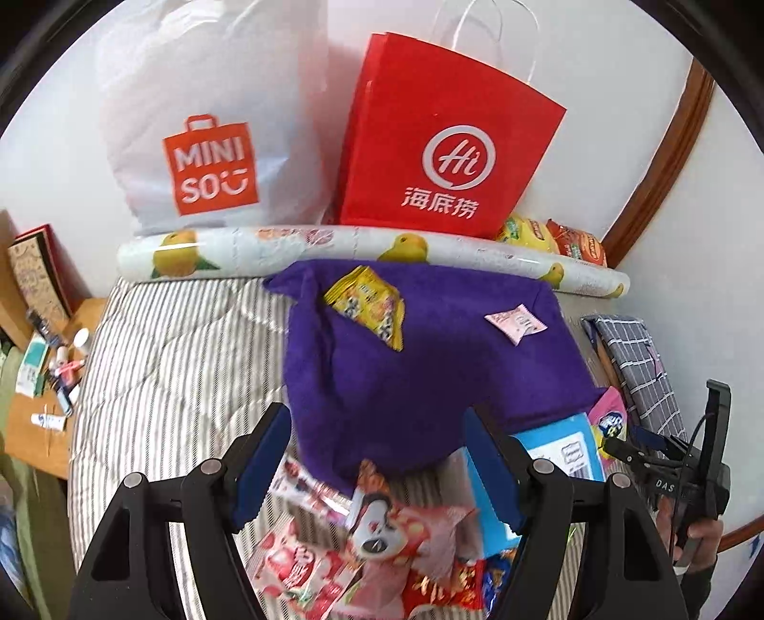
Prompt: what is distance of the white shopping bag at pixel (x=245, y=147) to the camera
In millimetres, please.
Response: 202 mm

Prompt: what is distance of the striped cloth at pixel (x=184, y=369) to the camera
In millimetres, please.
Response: 229 mm

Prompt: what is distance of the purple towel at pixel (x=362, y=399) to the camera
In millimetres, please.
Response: 251 mm

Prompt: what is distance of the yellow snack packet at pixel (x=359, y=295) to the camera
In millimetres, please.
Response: 267 mm

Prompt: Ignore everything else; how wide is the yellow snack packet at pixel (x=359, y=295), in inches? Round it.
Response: 2 in

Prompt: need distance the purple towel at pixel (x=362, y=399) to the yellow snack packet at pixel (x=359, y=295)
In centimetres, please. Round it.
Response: 9 cm

